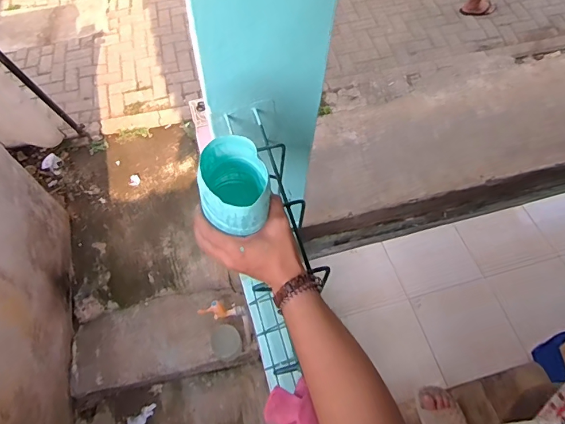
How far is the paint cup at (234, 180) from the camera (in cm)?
50.1
